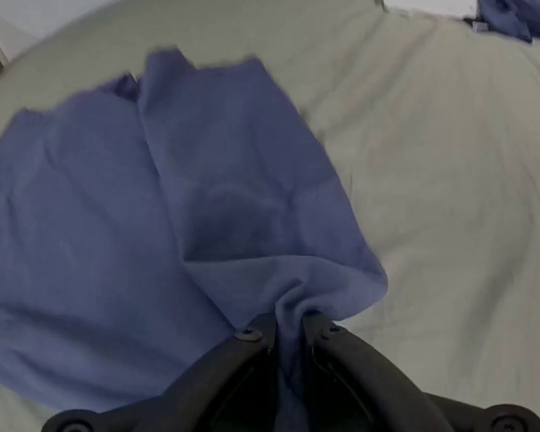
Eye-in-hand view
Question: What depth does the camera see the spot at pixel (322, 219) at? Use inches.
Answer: About 6.6 in.

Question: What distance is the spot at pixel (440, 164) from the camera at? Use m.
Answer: Approximately 0.184 m.

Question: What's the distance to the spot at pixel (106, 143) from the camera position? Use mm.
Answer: Approximately 224 mm.

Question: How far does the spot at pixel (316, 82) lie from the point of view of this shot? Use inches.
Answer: I'd estimate 10.0 in.

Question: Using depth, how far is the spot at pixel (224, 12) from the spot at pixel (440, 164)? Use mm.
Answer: Roughly 434 mm in a straight line.

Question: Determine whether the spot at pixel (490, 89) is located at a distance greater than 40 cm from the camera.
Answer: No.

